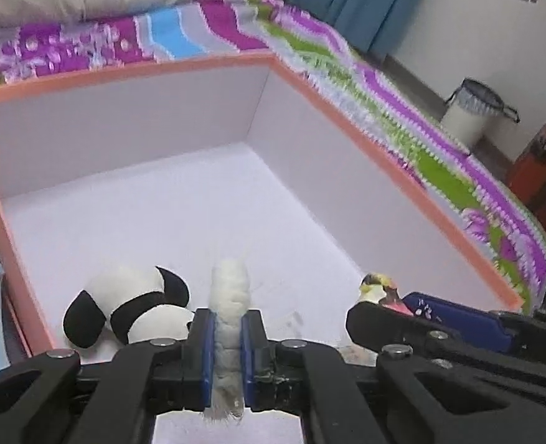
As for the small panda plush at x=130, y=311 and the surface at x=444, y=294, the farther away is the surface at x=444, y=294.
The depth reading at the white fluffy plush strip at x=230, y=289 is 16 centimeters.
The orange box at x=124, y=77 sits 37 centimeters from the camera.
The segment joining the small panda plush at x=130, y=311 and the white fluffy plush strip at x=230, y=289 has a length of 16 centimeters.
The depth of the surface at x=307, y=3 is 231 centimeters.
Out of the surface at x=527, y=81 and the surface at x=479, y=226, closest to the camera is the surface at x=479, y=226.
